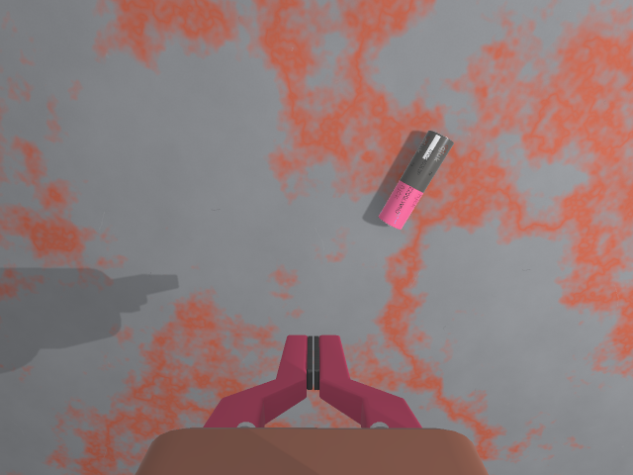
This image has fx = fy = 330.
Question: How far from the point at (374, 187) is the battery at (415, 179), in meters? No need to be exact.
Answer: 0.03 meters

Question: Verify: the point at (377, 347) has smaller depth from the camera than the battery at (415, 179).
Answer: nope

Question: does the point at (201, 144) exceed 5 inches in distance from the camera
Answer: yep

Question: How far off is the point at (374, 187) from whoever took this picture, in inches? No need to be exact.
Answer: 9 inches

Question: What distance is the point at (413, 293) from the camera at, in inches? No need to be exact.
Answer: 10 inches

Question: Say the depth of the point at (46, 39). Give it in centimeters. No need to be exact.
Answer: 20 centimeters

